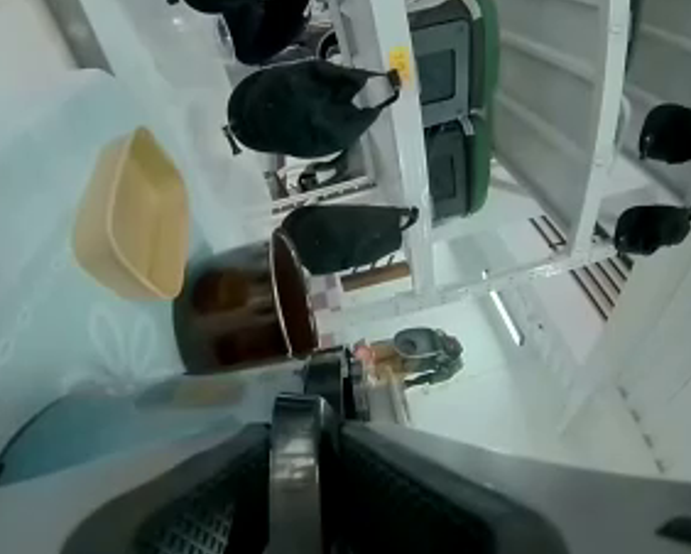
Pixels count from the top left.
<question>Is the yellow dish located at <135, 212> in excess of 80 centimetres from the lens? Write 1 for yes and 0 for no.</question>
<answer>0</answer>
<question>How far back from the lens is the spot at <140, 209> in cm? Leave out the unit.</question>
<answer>35.8</answer>
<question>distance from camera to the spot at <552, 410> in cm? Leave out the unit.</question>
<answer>412.6</answer>
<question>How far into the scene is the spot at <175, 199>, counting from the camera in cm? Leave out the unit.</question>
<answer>38.7</answer>
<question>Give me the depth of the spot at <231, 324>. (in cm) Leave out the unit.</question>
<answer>37.5</answer>
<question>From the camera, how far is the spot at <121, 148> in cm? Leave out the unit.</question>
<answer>28.2</answer>
